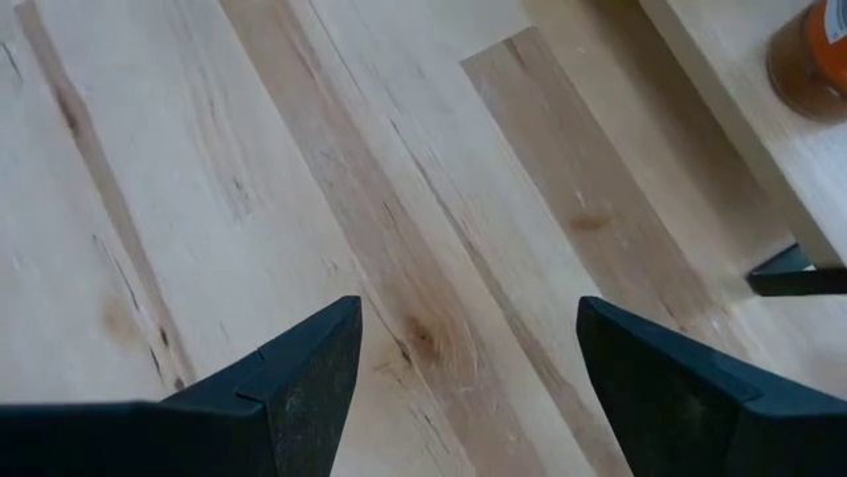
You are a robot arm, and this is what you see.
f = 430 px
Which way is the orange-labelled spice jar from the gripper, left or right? right
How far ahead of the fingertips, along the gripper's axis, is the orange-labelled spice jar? 65 mm
